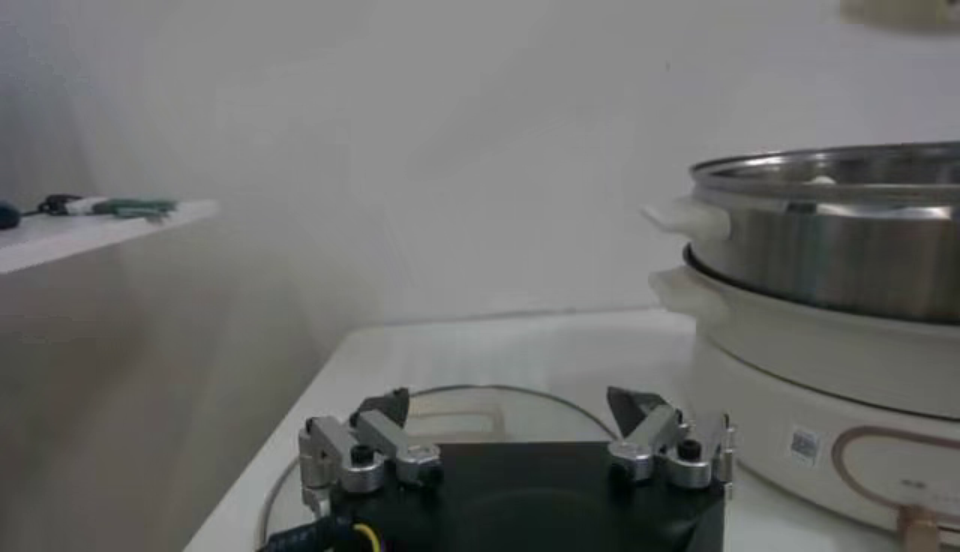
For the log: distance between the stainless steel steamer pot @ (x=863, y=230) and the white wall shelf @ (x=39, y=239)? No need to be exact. 57 cm
